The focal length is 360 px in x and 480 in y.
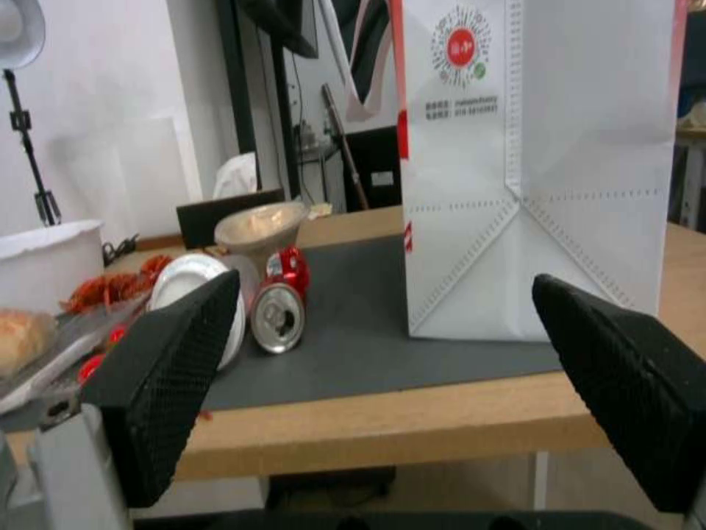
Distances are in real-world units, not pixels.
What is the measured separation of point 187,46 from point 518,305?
0.895 m

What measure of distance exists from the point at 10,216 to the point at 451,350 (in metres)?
1.181

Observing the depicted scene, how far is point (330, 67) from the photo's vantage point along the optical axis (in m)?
2.619

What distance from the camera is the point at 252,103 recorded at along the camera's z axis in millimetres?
1070

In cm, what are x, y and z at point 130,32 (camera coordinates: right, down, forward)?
(-51.8, -40.4, 81.2)

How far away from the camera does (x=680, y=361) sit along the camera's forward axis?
0.078m

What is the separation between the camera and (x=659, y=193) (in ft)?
0.810

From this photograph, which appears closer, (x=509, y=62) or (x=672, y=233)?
(x=509, y=62)

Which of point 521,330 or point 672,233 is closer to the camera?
point 521,330

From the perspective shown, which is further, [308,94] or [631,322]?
[308,94]

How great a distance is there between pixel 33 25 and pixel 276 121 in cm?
81.3

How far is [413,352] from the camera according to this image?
0.313m

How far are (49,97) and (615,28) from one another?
1.120 metres

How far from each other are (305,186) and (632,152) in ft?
5.340

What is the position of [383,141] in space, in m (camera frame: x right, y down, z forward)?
(0.222, -0.724, 2.765)

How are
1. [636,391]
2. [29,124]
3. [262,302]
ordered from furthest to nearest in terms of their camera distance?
[29,124] → [262,302] → [636,391]

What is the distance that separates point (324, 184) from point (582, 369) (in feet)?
6.100

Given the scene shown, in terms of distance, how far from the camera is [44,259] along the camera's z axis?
509 mm

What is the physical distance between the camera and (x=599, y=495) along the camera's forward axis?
1.025 metres

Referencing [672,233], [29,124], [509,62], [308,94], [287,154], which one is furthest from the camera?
[308,94]

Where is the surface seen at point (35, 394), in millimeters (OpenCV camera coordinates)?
(-320, 96, 353)

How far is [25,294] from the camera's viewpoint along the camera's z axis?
0.501m

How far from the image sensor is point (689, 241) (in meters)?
0.394
